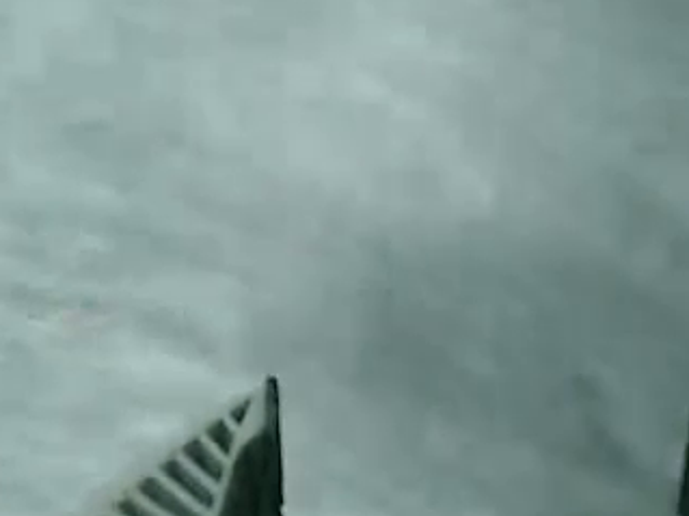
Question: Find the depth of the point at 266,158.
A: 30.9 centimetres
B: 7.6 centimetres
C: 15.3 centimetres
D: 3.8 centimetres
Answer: C

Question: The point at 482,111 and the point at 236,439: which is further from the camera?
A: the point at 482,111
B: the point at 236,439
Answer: A

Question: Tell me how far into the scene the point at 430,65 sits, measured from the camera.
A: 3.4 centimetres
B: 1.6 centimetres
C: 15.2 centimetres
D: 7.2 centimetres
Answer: C

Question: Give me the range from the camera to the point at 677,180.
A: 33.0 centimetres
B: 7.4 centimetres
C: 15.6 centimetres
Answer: C

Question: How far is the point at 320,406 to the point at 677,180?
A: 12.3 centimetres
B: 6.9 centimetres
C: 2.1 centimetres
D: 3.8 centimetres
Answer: B

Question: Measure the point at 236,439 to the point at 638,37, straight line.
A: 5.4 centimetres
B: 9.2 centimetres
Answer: B

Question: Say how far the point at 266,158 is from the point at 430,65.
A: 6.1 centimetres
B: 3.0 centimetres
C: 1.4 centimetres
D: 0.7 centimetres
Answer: B

